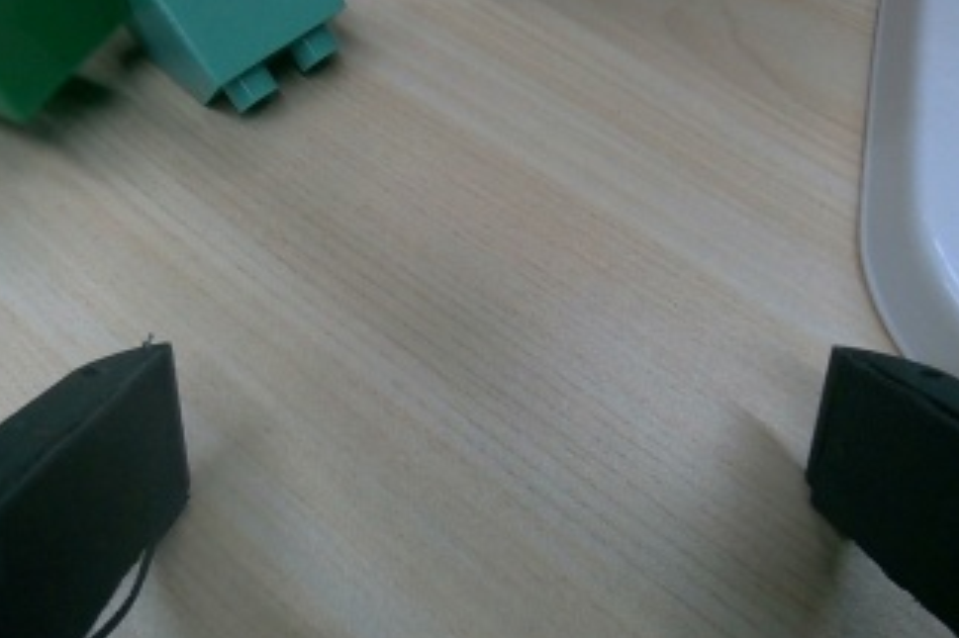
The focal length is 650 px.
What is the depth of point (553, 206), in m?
0.12
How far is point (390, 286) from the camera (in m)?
0.11
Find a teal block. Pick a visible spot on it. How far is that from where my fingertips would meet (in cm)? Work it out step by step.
Where the fingertips would meet: at (489, 360), depth ≈ 11.2 cm
Teal block: at (224, 19), depth ≈ 11.9 cm
Forward = object depth - fingertip depth = 11.9 - 11.2 = 0.7 cm
Right of the fingertips ≈ -4.8 cm
Down from the fingertips ≈ -6.3 cm
Distance = sqrt(forward^2 + right^2 + down^2) = sqrt(0.7^2 + (-4.8)^2 + (-6.3)^2) = 8.0 cm
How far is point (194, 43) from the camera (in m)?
0.12
